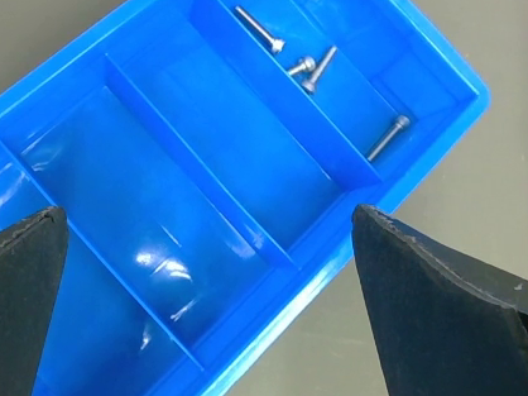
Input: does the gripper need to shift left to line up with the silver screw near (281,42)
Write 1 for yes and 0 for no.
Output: 0
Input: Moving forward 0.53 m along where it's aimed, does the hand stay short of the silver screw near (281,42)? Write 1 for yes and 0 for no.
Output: 0
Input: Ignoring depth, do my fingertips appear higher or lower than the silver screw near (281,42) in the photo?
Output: lower
